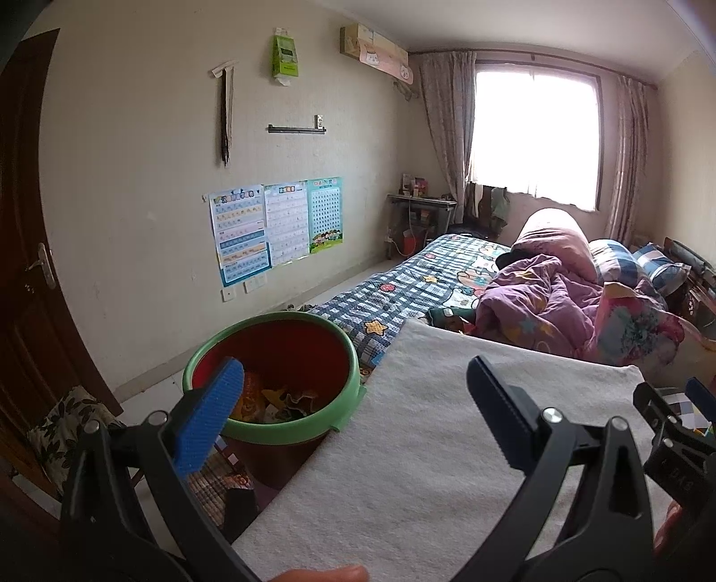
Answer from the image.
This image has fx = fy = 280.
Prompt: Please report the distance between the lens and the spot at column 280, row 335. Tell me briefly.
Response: Approximately 448 mm.

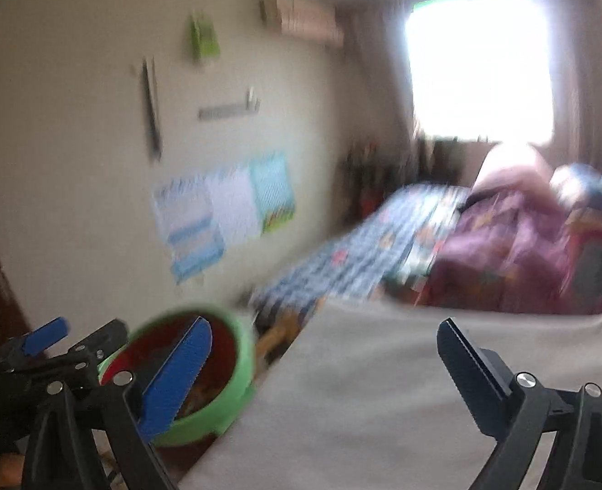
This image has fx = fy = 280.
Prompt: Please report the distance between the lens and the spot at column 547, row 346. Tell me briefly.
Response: Approximately 246 mm.

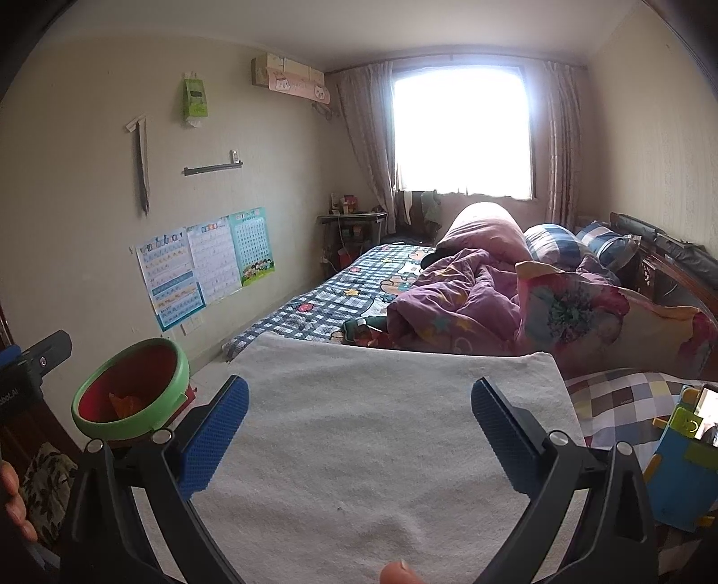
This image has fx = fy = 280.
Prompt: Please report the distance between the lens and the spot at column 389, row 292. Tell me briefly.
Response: Approximately 1512 mm.

